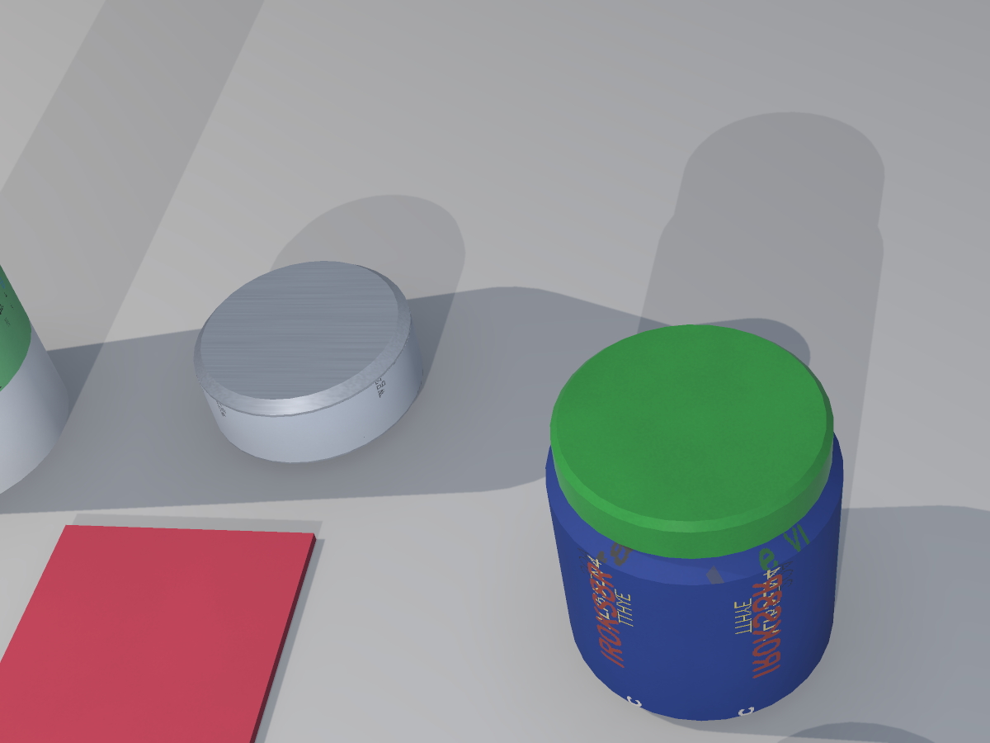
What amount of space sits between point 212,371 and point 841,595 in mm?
239

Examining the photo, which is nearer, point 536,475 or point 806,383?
point 806,383

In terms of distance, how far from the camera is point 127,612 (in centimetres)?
44.7

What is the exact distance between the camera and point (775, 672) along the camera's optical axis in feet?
1.225

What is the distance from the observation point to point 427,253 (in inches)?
22.44

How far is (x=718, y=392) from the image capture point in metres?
0.357

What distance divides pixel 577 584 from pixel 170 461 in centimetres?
20.1

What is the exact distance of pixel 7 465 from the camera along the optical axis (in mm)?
498

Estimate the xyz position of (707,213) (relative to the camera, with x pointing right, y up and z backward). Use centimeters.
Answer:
(9.2, 6.9, -56.2)

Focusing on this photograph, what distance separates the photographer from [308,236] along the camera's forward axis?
1.938 ft

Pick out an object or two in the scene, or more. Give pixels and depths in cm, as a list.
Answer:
- jar [697, 518]: 32.7 cm

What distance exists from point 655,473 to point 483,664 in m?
0.112

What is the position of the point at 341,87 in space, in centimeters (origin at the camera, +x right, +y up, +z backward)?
(-8.0, 14.9, -67.8)

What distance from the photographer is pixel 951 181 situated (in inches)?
21.80

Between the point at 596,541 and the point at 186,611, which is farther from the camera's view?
the point at 186,611

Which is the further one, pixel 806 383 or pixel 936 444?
pixel 936 444

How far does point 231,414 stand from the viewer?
476 millimetres

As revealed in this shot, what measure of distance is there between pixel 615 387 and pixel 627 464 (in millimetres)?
29
